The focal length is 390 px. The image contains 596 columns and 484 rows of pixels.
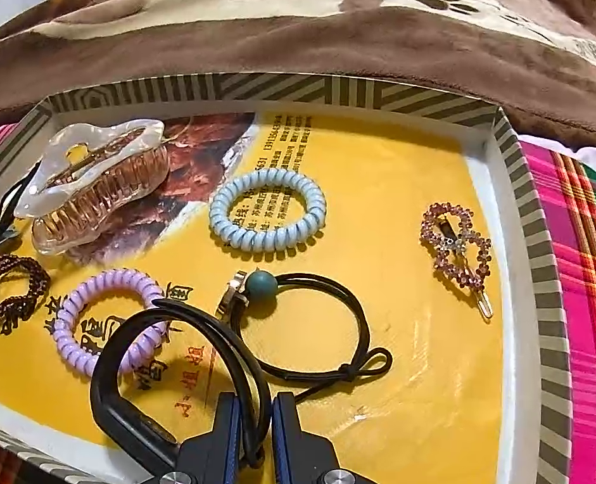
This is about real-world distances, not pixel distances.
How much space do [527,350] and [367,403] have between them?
0.070m

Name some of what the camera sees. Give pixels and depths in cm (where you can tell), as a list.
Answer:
- black hair band [128,364]
- rhinestone clip [454,244]: 17.2 cm
- blue coil tie [268,210]
- purple coil tie [103,318]
- dark red bead bracelet [14,287]

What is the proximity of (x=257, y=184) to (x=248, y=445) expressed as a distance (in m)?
0.129

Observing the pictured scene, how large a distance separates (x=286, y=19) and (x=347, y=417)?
1.812 ft

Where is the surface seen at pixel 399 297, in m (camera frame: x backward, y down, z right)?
(-0.160, 0.022, 0.043)

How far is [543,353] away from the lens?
0.121 m

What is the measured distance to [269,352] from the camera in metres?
0.145

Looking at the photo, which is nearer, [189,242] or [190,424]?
[190,424]

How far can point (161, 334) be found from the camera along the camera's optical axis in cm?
14.6

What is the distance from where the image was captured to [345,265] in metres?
0.170

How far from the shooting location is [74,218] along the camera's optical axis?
170 mm

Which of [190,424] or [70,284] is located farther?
[70,284]

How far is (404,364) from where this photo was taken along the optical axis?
14.1cm

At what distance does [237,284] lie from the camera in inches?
5.77

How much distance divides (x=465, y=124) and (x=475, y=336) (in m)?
0.137

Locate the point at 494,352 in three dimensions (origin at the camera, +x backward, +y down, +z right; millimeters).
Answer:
(-143, 42, 83)

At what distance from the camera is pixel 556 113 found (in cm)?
38.8

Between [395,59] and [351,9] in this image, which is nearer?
[395,59]
